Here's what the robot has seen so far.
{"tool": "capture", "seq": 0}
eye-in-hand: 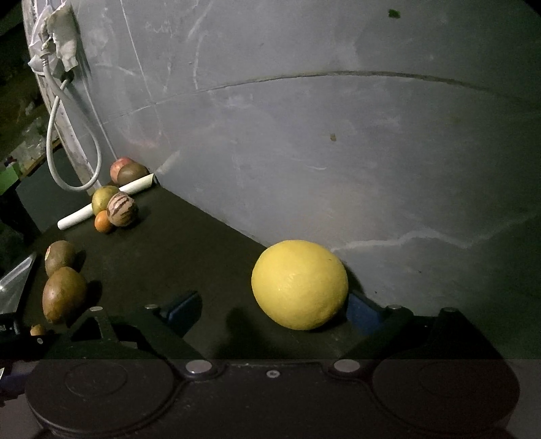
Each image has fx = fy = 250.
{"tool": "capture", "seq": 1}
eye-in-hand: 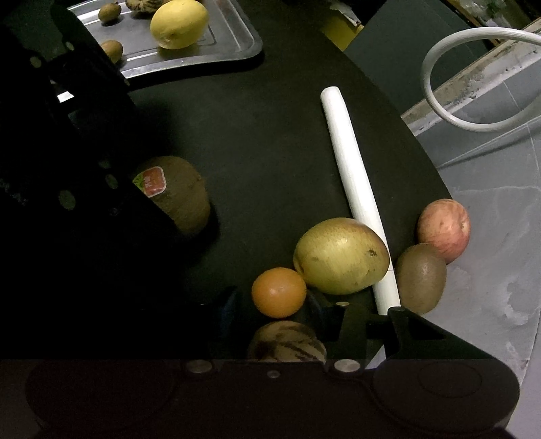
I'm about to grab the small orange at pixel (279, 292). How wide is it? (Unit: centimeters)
3.5 cm.

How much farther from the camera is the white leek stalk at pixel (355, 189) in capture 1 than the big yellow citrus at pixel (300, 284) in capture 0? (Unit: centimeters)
6.4 cm.

